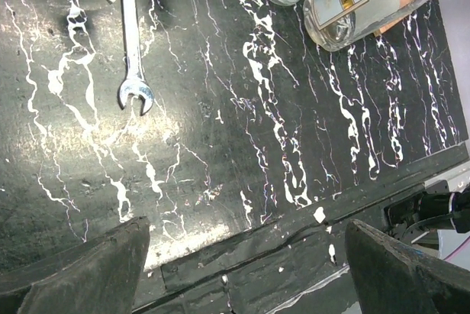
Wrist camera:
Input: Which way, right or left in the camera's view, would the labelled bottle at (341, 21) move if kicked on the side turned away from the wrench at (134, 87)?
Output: left
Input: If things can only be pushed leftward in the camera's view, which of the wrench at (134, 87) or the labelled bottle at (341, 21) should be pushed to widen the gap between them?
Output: the wrench
